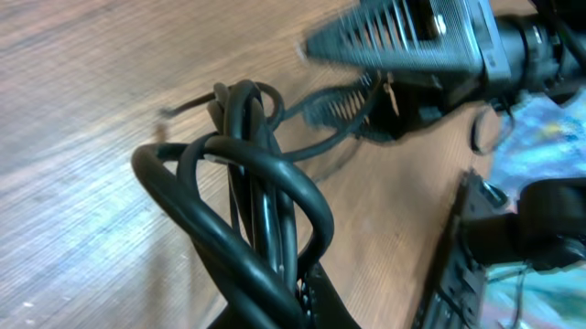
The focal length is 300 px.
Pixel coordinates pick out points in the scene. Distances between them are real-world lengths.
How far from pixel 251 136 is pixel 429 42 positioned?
4.45 inches

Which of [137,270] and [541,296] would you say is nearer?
[137,270]

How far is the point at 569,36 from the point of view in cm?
18.1

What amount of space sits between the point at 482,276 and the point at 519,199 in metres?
0.116

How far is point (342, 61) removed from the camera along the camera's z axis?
0.498 ft

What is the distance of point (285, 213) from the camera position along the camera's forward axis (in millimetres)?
87

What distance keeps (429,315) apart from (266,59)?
0.360 m

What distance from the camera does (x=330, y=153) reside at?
1.223 feet

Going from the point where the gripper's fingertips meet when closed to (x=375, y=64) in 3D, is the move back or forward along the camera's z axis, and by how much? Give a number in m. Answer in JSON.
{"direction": "forward", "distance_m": 0.055}

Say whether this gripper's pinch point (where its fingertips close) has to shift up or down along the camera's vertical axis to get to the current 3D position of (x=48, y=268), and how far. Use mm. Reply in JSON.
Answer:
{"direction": "down", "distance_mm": 37}

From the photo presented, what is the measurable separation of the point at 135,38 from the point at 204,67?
0.070 metres

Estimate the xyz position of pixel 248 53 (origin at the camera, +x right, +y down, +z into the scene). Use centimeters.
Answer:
(-5.6, -13.8, 36.8)

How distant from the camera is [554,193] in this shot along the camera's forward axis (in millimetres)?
313

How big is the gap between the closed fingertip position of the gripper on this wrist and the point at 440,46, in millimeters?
127

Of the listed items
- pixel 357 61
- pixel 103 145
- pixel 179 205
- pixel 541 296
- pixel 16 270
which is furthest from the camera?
pixel 541 296

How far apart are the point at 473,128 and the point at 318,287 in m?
0.645

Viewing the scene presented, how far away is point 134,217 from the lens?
0.780ft

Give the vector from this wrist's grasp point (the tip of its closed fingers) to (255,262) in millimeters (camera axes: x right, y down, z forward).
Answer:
(-8, -12, -28)

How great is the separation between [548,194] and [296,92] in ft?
1.001

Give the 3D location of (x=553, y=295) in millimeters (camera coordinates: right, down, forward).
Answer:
(970, 489, 1102)

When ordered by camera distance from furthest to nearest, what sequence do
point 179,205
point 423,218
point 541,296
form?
point 541,296 > point 423,218 > point 179,205

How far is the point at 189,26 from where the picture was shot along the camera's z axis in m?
0.337

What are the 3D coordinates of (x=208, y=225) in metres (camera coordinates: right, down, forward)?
(-0.020, 0.014, 0.068)

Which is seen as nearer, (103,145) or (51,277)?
(51,277)

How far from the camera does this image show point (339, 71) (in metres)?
0.445

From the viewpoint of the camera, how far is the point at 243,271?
0.215 feet

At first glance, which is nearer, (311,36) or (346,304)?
(311,36)
